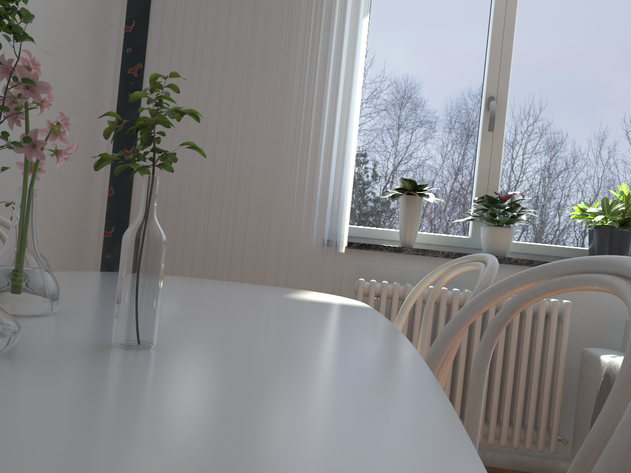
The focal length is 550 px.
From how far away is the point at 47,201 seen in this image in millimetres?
2220

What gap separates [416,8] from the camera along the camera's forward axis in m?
2.75

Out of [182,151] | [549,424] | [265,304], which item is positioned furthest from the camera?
[182,151]

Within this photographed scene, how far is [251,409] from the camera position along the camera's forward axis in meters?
0.41

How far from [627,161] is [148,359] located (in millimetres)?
2738

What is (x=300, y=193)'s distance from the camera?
2.47 metres

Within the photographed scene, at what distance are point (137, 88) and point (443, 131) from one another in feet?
4.99

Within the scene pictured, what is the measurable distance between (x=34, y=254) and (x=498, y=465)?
2.29 m

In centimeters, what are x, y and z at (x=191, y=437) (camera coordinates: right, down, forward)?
(-8, 12, 34)

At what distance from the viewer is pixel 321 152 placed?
8.14ft

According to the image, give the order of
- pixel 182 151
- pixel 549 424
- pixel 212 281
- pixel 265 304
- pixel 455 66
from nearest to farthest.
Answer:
pixel 265 304
pixel 212 281
pixel 549 424
pixel 182 151
pixel 455 66

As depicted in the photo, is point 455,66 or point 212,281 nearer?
point 212,281

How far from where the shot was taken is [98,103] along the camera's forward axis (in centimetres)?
253

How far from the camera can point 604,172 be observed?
2.65 m

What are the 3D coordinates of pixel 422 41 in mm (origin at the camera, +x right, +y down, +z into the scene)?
(538, -1029, 2749)

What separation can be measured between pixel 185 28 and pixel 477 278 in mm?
1760

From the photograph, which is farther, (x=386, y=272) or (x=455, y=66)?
(x=455, y=66)

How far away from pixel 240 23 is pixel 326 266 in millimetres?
1182

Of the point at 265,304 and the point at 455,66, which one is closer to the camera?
the point at 265,304

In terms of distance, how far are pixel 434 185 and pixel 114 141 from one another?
5.21 ft

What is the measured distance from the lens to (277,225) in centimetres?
249

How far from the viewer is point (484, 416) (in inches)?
88.2

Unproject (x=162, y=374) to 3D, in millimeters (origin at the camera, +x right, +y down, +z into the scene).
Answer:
(-136, 114, 488)
